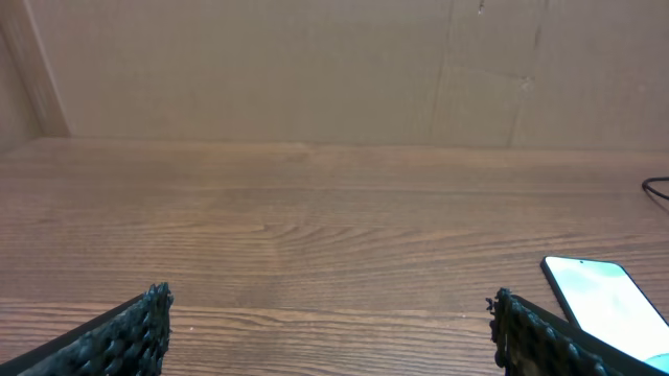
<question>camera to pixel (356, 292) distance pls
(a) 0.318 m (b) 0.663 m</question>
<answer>a</answer>
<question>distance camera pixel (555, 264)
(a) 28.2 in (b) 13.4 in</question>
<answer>b</answer>
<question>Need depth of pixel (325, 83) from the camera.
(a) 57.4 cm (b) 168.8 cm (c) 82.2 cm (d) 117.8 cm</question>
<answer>a</answer>
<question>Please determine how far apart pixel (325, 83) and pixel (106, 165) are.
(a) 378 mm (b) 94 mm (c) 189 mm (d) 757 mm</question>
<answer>a</answer>
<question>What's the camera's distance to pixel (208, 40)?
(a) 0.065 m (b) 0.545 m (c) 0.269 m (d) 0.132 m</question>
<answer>b</answer>
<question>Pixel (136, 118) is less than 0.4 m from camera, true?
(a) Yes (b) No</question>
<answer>b</answer>
